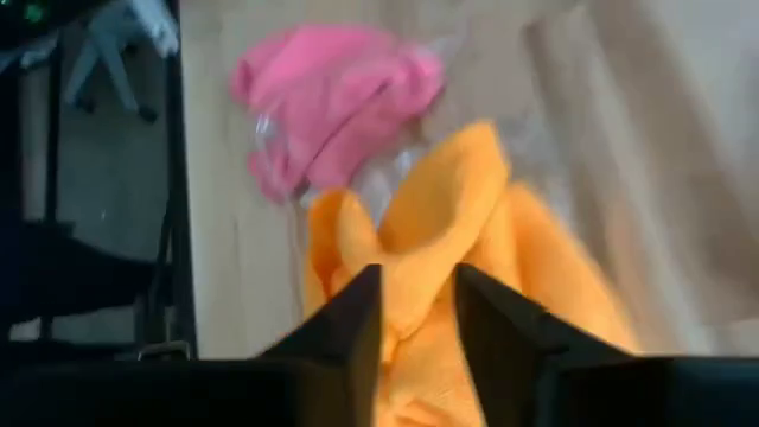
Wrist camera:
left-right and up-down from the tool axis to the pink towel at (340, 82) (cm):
left: 5, up: 5
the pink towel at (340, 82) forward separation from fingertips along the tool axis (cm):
24
